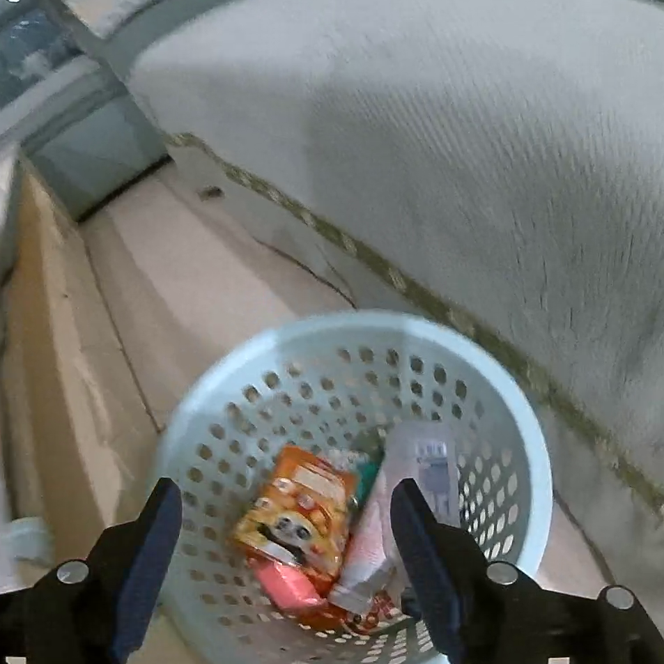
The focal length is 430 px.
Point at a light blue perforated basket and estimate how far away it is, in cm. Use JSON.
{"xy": [319, 380], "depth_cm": 36.2}
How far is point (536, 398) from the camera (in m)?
0.312
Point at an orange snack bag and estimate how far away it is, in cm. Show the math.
Pixel: (296, 522)
Edges: (262, 489), (347, 539)
Size in the image = √((347 − 262)² + (539 − 489)²) = 99 px
Actual size ≈ 8.4 cm
Distance = focal length × actual size ÷ size in the image = 430 × 8.4 ÷ 99 = 36.5 cm
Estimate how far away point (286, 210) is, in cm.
53.9
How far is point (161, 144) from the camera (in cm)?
108.0
